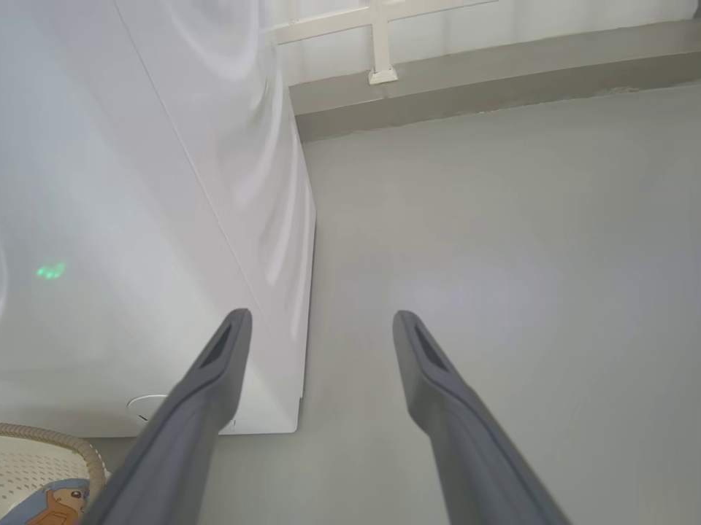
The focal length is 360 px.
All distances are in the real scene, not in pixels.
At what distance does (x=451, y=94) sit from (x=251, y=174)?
0.700m

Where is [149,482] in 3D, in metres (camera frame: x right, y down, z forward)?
(-0.031, 0.035, 0.052)

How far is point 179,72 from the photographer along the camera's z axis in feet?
0.633

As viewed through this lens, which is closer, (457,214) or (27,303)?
(27,303)

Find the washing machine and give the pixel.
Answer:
(99, 182)

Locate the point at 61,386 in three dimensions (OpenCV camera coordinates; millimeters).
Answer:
(-246, 106, 273)

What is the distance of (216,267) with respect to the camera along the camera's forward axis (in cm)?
21.8

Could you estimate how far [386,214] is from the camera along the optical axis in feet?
2.112

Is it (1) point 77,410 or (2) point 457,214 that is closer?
(1) point 77,410

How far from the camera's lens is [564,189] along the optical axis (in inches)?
24.55

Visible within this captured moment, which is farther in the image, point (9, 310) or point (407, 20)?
point (407, 20)

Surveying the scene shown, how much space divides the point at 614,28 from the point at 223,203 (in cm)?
116.0

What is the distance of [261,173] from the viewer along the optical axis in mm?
334

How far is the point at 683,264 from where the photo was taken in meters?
0.480

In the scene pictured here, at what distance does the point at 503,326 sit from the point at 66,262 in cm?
44.1

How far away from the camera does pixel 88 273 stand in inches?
7.24

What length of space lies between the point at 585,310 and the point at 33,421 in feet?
2.051

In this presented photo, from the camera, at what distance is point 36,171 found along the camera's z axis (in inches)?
5.52
